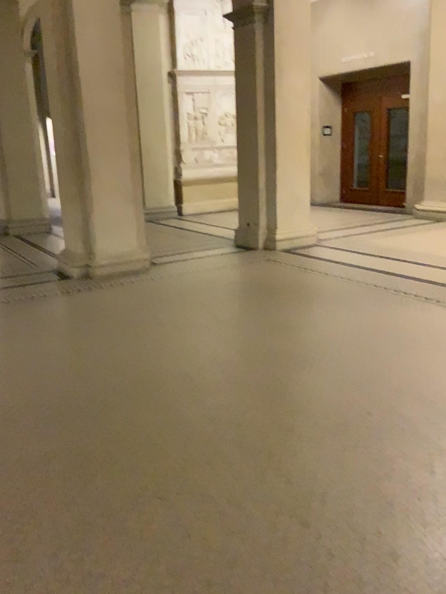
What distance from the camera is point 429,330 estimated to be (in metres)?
4.62

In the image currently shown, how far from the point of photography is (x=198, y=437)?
3.07 metres

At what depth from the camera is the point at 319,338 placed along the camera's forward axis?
14.8 feet

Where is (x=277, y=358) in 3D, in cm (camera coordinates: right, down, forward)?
(37, 42, 416)

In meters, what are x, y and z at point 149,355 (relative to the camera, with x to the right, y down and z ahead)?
(-0.52, 0.42, 4.27)

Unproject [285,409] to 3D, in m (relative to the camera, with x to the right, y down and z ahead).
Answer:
(0.35, 0.63, 3.37)

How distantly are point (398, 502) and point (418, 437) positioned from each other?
589 mm

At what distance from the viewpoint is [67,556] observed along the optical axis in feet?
7.28

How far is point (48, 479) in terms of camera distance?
2728mm

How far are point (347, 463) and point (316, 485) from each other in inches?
9.7

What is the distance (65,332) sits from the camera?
4.81 m

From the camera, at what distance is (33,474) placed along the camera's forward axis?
2782 millimetres

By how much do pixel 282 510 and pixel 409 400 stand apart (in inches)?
51.0

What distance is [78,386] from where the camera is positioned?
12.3 feet

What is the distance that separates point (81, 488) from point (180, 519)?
512 mm

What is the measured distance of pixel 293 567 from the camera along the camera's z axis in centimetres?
214
